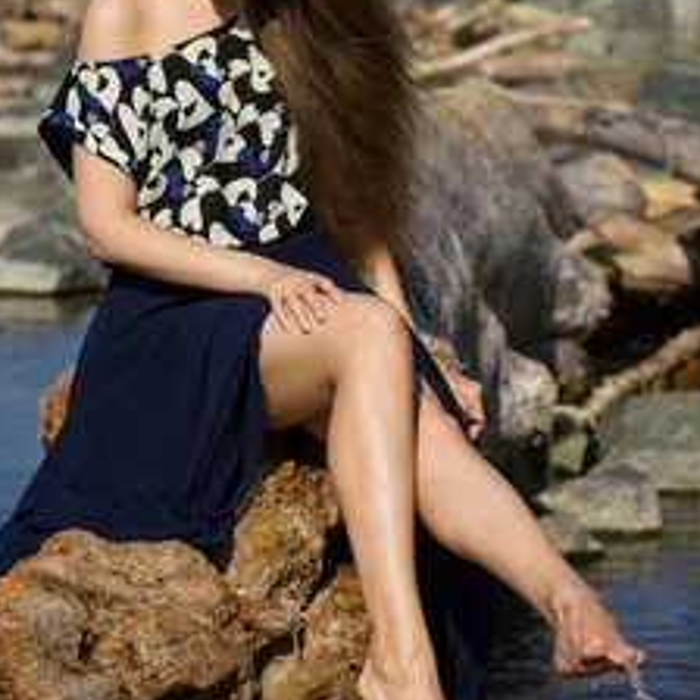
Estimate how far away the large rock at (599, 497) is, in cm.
798.8
